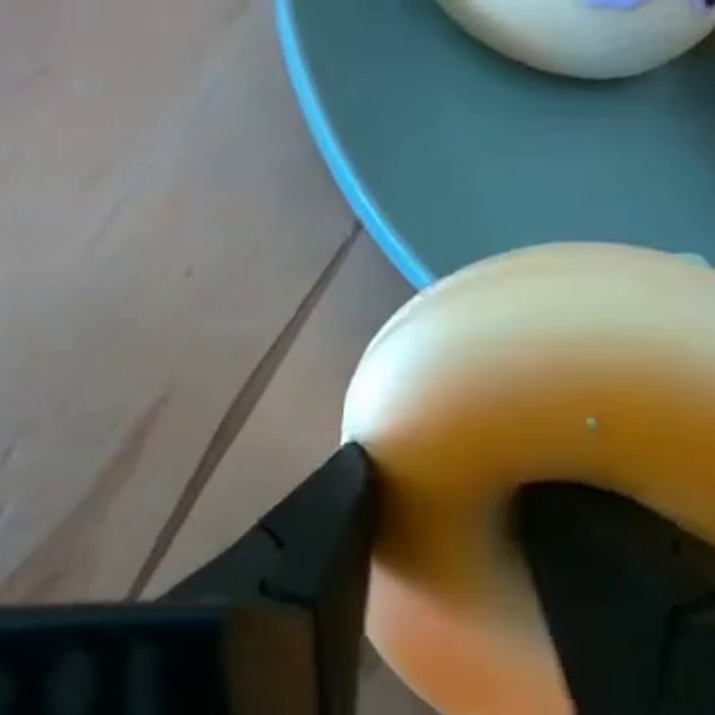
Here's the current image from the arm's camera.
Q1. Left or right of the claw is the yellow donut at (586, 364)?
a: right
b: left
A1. a: right

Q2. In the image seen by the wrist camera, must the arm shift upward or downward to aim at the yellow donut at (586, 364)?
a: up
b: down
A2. a: up

